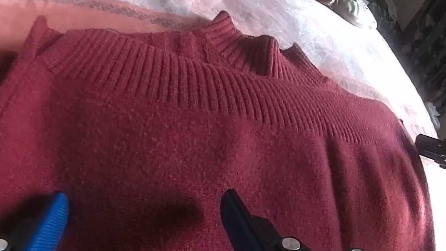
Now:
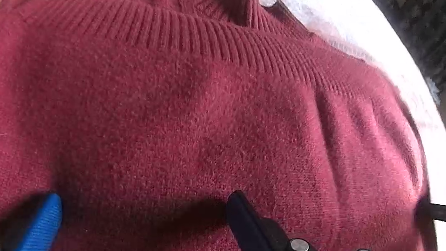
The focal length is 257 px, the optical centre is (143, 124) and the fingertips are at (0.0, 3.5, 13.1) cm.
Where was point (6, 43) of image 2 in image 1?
[34, 96]
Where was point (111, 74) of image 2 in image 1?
[147, 136]
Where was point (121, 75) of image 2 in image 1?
[157, 136]
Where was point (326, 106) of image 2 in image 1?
[337, 155]
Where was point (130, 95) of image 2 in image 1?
[168, 157]
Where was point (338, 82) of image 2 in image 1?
[346, 128]
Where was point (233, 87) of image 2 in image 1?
[257, 146]
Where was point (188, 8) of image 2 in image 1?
[212, 57]
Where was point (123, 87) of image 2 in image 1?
[160, 149]
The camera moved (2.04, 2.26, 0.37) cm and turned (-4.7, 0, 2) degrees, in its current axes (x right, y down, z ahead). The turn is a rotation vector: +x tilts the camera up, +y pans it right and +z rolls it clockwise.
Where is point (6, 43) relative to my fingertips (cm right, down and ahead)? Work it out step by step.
In image 1: (34, 96)
Lens distortion: too large to triangulate
Depth by eye ≈ 13.9 cm
Right of the camera ≈ -8.6 cm
Down from the camera ≈ -5.1 cm
From the fingertips = (right, down, depth) − fingertips = (-8.6, -5.1, 13.9) − (0.0, 3.5, 13.1) = (-8.6, -8.6, 0.8) cm
If I closed now, would that point be between the fingertips? no
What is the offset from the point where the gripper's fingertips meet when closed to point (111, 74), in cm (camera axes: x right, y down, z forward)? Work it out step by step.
In image 1: (147, 136)
Lens distortion: small
Corrected for the turn = (147, 136) rotated by (4.7, 0, -2) degrees = (147, 115)
Parallax in y = 115 − 74 = 41 px
Pixels from centre = 115 − 124 = -9 px
Depth = (focal length × move down − pixels from centre × move ahead) / parallax = (257 × 2.26 − (-9) × 0.37) / 41 = (580.82 − (-3.33)) / 41 = 584.15 / 41 = 14.2 cm
Right of the camera = (x − centre x) × depth / focal length = (111 − 143) × 14.2 / 257 = -1.8 cm
Down from the camera = (y − centre y) × depth / focal length = (74 − 124) × 14.2 / 257 = -2.8 cm
From the fingertips = (right, down, depth) − fingertips = (-1.8, -2.8, 14.2) − (0.0, 3.5, 13.1) = (-1.8, -6.3, 1.1) cm
If I closed now, would that point be between the fingertips? no
